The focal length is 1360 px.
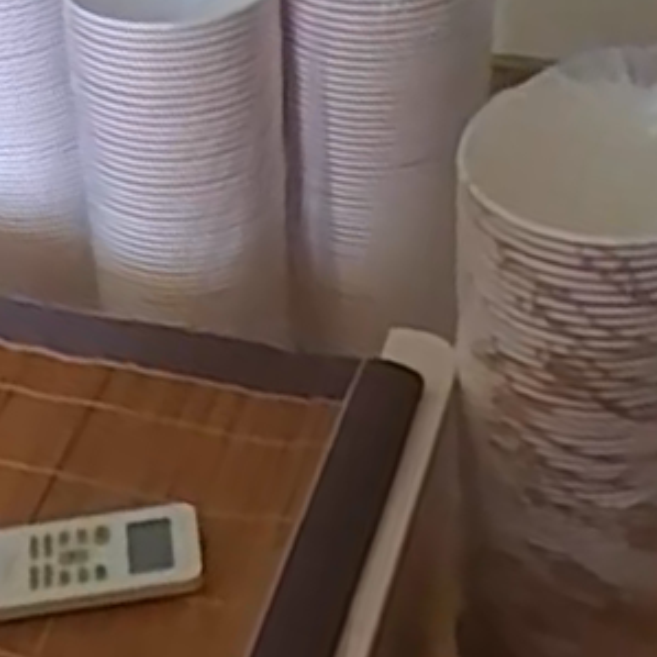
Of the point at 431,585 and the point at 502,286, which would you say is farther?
the point at 431,585

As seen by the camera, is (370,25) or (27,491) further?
(370,25)

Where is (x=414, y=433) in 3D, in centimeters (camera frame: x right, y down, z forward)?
(5.6, 6.9, 90.2)

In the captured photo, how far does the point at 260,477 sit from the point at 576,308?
21.2cm

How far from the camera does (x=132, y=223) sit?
1.061 m

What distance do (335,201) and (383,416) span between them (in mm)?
279

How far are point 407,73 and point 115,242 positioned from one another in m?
0.268

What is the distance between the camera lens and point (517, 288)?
0.793m

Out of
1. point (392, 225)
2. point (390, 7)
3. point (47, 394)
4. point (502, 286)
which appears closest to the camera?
point (502, 286)

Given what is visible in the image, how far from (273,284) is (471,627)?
0.328 meters

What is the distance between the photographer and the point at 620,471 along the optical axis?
85.1cm

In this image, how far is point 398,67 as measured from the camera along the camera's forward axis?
1038mm

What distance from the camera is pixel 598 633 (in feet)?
3.180

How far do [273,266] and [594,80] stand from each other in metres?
0.413

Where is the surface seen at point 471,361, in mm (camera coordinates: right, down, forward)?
(89, 20, 862)

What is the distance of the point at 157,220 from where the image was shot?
40.98 inches

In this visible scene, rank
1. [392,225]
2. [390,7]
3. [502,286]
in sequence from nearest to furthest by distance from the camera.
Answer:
1. [502,286]
2. [390,7]
3. [392,225]

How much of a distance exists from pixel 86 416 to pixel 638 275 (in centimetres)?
35.9

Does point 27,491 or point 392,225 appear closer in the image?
point 27,491

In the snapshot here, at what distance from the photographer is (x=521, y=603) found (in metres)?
0.976

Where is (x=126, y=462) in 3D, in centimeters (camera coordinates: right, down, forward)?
(-12.6, 8.3, 85.0)

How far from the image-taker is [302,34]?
1059 mm

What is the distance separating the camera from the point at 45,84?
3.684ft
